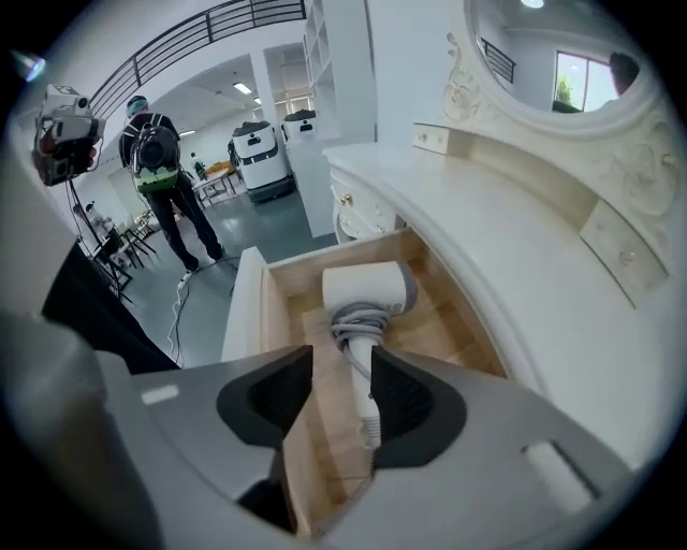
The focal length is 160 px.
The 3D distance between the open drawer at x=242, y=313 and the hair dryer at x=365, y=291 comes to 13.8cm.
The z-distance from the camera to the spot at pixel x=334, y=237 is 139.6cm.
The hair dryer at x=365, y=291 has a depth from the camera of 19.6cm.
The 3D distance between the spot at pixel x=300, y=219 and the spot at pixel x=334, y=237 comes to 54.8cm.
